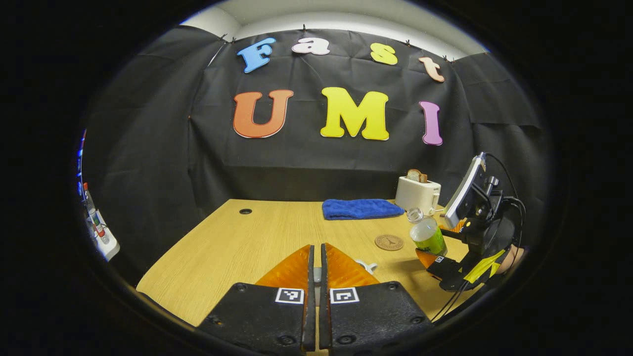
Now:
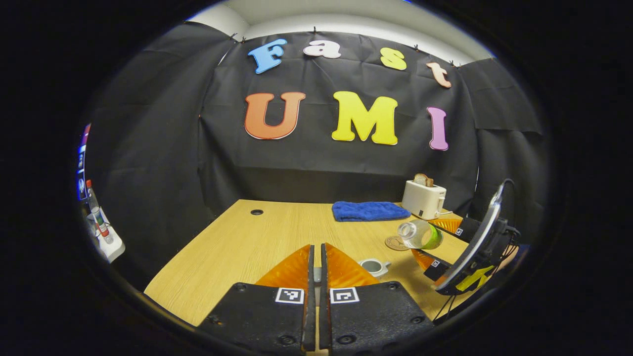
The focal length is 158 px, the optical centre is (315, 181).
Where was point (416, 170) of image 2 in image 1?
[409, 166]
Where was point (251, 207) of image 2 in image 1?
[241, 206]
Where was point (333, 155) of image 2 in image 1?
[322, 152]
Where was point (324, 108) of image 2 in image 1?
[312, 104]
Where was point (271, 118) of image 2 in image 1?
[259, 116]
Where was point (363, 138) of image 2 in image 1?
[353, 134]
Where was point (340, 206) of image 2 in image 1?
[330, 204]
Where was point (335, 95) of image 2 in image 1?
[323, 91]
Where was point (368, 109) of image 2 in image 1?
[357, 104]
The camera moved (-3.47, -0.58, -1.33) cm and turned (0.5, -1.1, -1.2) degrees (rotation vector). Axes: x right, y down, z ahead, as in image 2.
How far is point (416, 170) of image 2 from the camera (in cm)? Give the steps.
Same point in image 1: (409, 166)
Lens distortion: too large to triangulate
Depth ≈ 72.1 cm
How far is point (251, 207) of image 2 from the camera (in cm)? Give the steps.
Same point in image 1: (241, 206)
Lens distortion: too large to triangulate
Depth ≈ 65.0 cm
